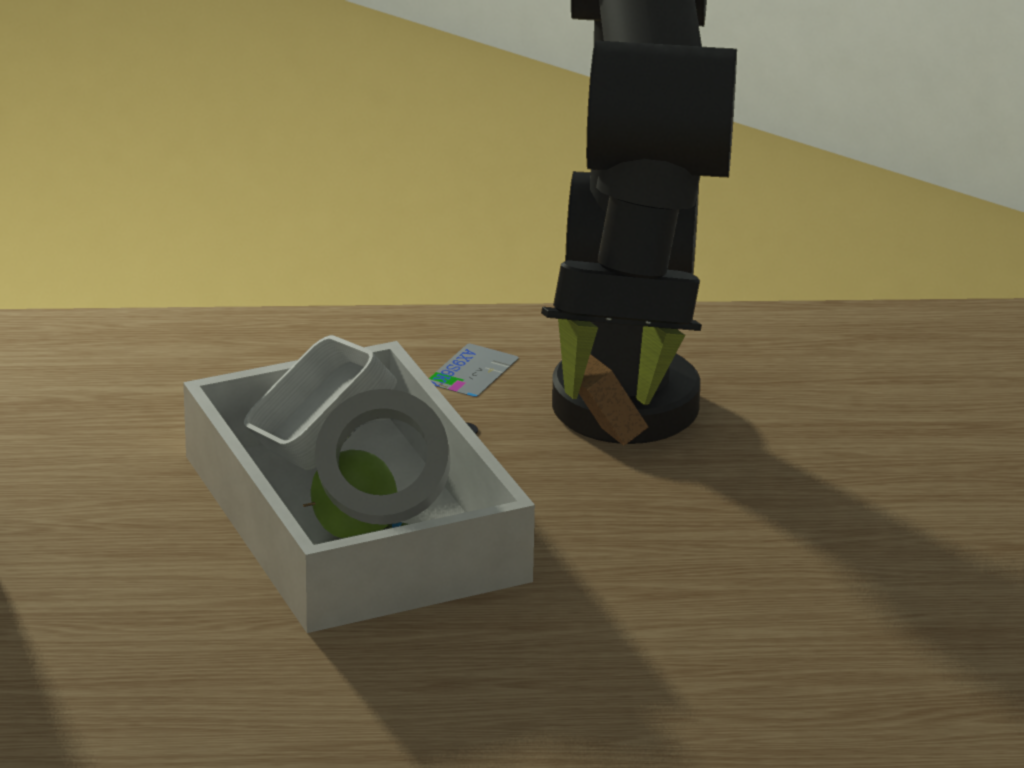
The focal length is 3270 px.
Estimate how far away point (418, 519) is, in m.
2.789
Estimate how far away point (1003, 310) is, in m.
3.144
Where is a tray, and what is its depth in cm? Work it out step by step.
Pixel: (314, 397)
Edge pixels: (270, 451), (369, 350)
Apparent size = sqrt((369 - 270)**2 + (451 - 350)**2) = 141 px
True size ~ 12.2 cm
Depth = focal length * true size / apparent size = 3270 * 12.2 / 141 = 282.9 cm
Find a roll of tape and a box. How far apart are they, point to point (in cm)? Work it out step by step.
Roll of tape: at (393, 502), depth ~ 267.9 cm
Box: at (610, 403), depth ~ 257.9 cm
Offset across the image ~ 19.3 cm
Depth offset = 267.9 - 257.9 = 10.0 cm
Total distance = sqrt(offset across the image**2 + depth offset**2) = sqrt(19.3**2 + 10.0**2) = 21.7 cm
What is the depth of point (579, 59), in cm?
566.7
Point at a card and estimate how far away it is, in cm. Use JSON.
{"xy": [472, 370], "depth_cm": 302.1}
